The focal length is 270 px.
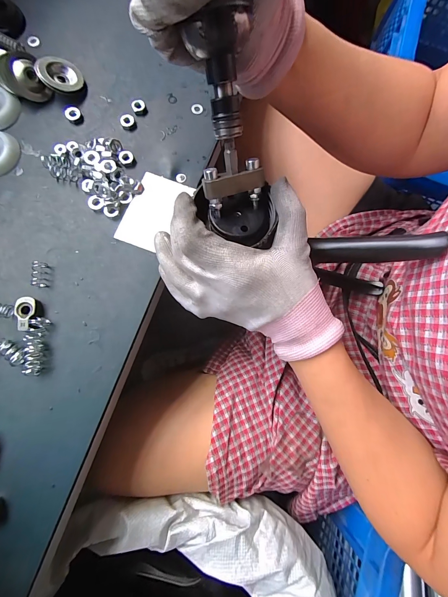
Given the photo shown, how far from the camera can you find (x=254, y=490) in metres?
0.304

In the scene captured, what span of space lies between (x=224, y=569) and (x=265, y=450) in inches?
4.51

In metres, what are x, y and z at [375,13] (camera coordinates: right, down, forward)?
(0.416, -0.781, 0.732)

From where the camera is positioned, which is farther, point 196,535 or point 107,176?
point 196,535

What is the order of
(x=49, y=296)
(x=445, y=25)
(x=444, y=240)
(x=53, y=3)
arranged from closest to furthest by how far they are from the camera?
1. (x=444, y=240)
2. (x=49, y=296)
3. (x=53, y=3)
4. (x=445, y=25)

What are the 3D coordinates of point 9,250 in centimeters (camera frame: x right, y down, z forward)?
(-19.7, -4.4, 24.5)

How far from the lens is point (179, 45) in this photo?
15.1 cm

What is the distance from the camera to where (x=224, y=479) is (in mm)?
281

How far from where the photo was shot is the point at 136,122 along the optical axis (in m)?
0.275

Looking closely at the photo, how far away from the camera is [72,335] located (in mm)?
236

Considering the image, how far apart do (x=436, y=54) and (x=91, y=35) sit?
0.828 meters

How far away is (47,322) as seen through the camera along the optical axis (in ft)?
0.759

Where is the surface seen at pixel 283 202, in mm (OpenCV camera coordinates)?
(42, -68, 189)

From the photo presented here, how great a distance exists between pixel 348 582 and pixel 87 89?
0.673m

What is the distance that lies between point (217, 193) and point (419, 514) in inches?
11.45

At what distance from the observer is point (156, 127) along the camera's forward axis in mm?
277

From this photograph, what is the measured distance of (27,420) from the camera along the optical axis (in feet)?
0.723

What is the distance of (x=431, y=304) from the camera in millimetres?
189

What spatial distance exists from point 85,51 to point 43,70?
57mm

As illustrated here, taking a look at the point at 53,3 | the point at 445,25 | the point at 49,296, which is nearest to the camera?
the point at 49,296

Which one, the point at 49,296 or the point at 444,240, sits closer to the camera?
the point at 444,240

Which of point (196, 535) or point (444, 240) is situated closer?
point (444, 240)

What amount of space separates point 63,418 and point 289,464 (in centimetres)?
23.9
